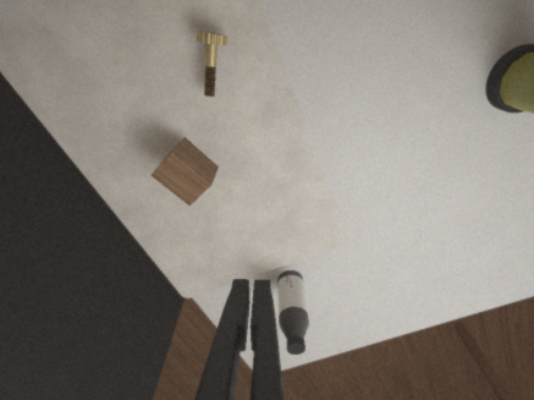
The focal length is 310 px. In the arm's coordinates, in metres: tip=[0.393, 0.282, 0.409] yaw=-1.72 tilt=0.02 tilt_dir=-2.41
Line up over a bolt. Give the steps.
Bolt: pixel (210, 58)
Spot straight below the gripper: (263, 113)
Error right in the picture ≈ -0.067 m
Error up in the picture ≈ 0.077 m
Picture right, in the arm's axes = (cos(yaw), sin(yaw)) = (cos(-1.72), sin(-1.72)) = (-0.149, -0.989)
Picture up, in the arm's axes = (-sin(yaw), cos(yaw)) = (0.989, -0.149)
Move = error right · picture right + error up · picture up = -0.067 · (-0.149, -0.989) + 0.077 · (0.989, -0.149) = (0.086, 0.055) m
Goal = tip + move = (0.393, 0.282) + (0.086, 0.055) = (0.479, 0.337) m
Length of the move = √(0.086² + 0.055²) = 0.102 m
Lined up already (within 0.02 m)? 0.102 ≥ 0.02, so no
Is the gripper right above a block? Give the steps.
Block: pixel (186, 171)
Spot straight below the gripper: (263, 113)
Error right in the picture ≈ -0.108 m
Error up in the picture ≈ -0.065 m
Picture right, in the arm's axes = (cos(yaw), sin(yaw)) = (cos(-1.72), sin(-1.72)) = (-0.149, -0.989)
Picture up, in the arm's axes = (-sin(yaw), cos(yaw)) = (0.989, -0.149)
Move = error right · picture right + error up · picture up = -0.108 · (-0.149, -0.989) + (-0.065) · (0.989, -0.149) = (-0.048, 0.116) m
Goal = tip + move = (0.393, 0.282) + (-0.048, 0.116) = (0.345, 0.398) m
Length of the move = √((-0.048)² + 0.116²) = 0.126 m
Lined up (within 0.02 m)? 0.126 ≥ 0.02, so no
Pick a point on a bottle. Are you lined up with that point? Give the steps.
Bottle: pixel (292, 311)
Spot straight below the gripper: (263, 113)
Error right in the picture ≈ 0.047 m
Error up in the picture ≈ -0.306 m
Picture right, in the arm's axes = (cos(yaw), sin(yaw)) = (cos(-1.72), sin(-1.72)) = (-0.149, -0.989)
Picture up, in the arm's axes = (-sin(yaw), cos(yaw)) = (0.989, -0.149)
Move = error right · picture right + error up · picture up = 0.047 · (-0.149, -0.989) + (-0.306) · (0.989, -0.149) = (-0.310, -0.001) m
Goal = tip + move = (0.393, 0.282) + (-0.310, -0.001) = (0.083, 0.281) m
Length of the move = √((-0.310)² + (-0.001)²) = 0.310 m
Lined up (within 0.02 m)? 0.310 ≥ 0.02, so no
